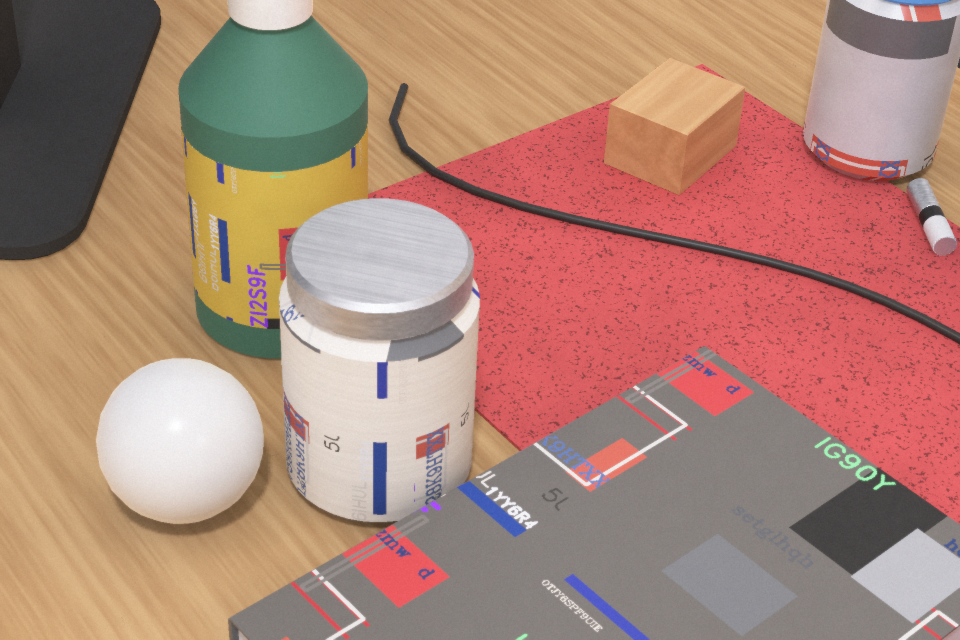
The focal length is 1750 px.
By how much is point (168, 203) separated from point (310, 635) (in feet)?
0.893

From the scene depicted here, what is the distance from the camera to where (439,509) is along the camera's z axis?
1.935 feet

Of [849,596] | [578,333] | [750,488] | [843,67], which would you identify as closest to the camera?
[849,596]

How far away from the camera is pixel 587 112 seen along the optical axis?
0.825m

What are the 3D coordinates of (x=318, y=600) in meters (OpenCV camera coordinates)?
(-0.051, 0.089, 0.556)

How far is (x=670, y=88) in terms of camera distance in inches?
30.79

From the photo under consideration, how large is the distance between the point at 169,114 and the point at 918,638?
431mm

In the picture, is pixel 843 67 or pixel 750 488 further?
pixel 843 67

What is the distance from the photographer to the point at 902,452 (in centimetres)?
65.0

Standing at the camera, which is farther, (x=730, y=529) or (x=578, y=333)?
(x=578, y=333)

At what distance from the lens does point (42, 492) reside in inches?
24.35

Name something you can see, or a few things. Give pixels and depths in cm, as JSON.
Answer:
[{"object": "battery", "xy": [931, 217], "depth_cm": 75.2}, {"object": "ball", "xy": [180, 440], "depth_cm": 57.3}]

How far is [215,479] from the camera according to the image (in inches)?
22.82

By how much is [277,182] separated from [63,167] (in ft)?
0.564

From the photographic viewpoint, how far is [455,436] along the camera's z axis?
59.8cm

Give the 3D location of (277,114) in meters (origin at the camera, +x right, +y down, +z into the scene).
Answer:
(-0.071, -0.072, 0.613)

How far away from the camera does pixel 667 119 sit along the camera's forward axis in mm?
762

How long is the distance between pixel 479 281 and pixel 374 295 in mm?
170
